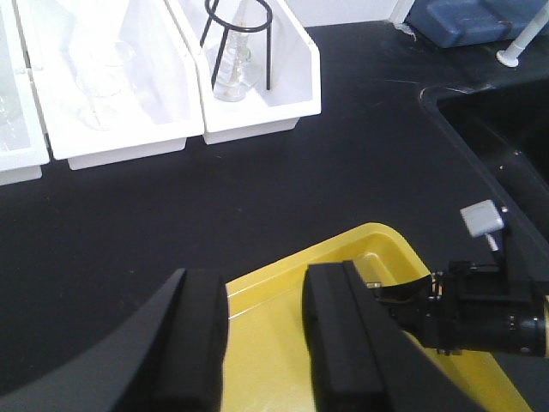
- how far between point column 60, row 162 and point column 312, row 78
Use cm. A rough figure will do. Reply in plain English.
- I get 31 centimetres.
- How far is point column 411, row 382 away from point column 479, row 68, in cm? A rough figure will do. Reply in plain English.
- Roughly 86 centimetres.
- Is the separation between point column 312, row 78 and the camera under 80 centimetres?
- yes
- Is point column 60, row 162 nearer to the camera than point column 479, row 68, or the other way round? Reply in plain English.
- point column 60, row 162
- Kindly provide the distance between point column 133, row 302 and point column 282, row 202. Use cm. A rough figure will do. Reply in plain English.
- It comes to 21 centimetres.
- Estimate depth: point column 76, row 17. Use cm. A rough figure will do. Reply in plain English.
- Roughly 55 centimetres from the viewpoint.
